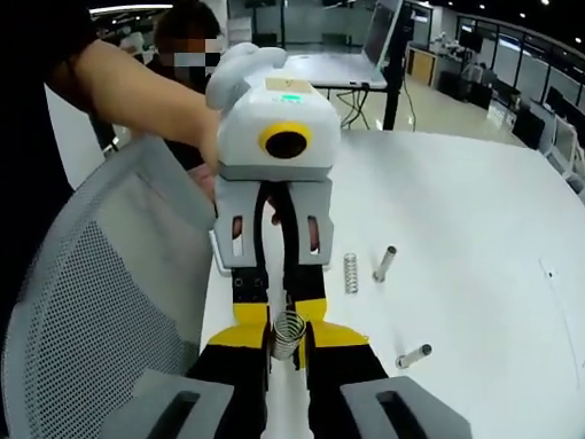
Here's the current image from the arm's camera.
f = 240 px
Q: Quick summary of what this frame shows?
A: A hand-held gripper with black and yellow fingers is over a white table with a few small metal parts on it, in an office-like room with a person close by.
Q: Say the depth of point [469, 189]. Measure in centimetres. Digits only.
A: 41.4
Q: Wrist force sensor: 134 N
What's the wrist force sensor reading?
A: It's reading 134 N.
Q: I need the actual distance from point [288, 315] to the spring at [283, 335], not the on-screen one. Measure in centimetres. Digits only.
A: 1.1
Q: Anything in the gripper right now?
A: Yes, there's a metal coil spring between the fingertips.
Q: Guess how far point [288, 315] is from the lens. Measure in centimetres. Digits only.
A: 11.8
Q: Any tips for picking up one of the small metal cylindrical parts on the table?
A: Close the fingers slowly across its sides near the middle, since it's smooth and could roll away.
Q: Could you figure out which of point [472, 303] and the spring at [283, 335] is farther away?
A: point [472, 303]
